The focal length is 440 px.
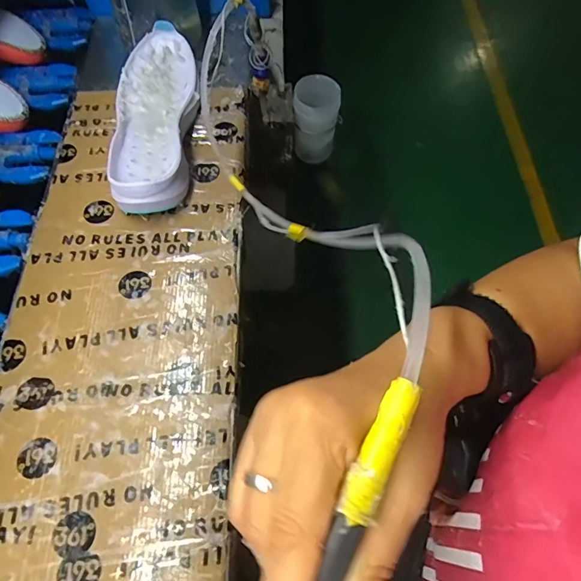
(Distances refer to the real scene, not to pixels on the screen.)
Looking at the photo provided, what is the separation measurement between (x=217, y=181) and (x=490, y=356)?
0.41 metres

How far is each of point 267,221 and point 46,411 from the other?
0.28 m

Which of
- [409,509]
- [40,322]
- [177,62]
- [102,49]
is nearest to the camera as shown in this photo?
[409,509]

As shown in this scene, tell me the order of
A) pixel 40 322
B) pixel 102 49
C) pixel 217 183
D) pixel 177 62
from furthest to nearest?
pixel 102 49
pixel 177 62
pixel 217 183
pixel 40 322

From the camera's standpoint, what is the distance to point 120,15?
0.59 metres

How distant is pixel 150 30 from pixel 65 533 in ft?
1.95

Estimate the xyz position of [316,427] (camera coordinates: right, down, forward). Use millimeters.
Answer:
(9, 47, 150)

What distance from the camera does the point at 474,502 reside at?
0.21 m

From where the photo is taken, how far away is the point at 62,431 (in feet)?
1.32

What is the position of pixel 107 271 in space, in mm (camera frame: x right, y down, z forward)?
(-199, -21, 476)

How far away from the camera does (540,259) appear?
11.04 inches

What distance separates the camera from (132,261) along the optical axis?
1.581ft

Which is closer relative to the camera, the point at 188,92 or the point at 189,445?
the point at 189,445

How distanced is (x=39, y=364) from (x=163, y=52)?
430mm

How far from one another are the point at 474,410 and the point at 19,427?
0.39 metres

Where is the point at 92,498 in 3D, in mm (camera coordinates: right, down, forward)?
(-170, 179, 376)

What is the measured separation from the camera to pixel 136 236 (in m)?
0.50

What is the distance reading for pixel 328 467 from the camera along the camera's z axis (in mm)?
147

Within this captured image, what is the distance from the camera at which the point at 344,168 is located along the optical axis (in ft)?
5.33

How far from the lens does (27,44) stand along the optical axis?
0.69 meters

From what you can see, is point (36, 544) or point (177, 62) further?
point (177, 62)

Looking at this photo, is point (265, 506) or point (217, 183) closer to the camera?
point (265, 506)

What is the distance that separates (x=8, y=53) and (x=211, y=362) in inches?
24.22
